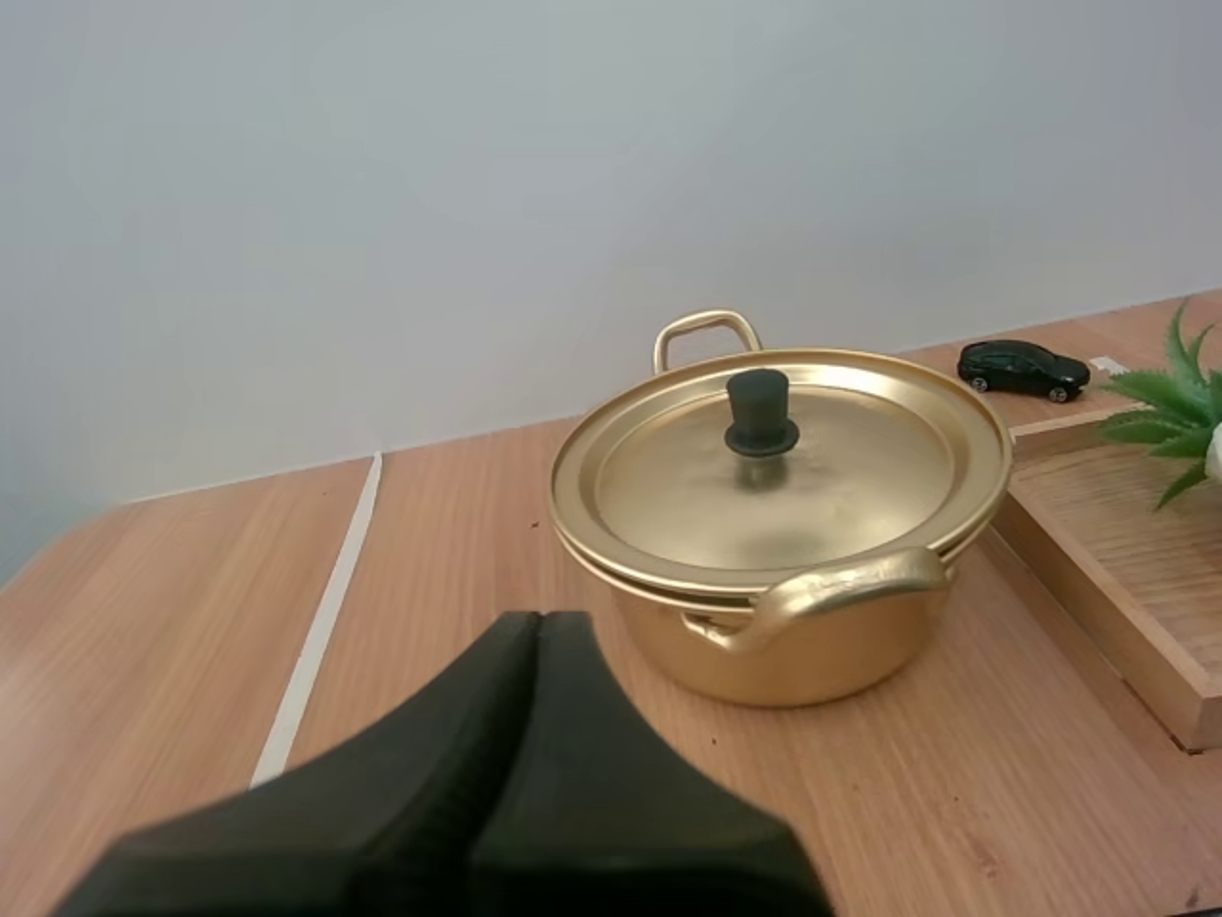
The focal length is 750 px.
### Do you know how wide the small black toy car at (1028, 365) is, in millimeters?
~30mm

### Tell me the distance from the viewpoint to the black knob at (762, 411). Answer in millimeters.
~271mm

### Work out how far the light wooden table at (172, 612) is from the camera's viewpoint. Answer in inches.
~15.4in

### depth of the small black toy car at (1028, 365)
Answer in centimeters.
~41.4cm

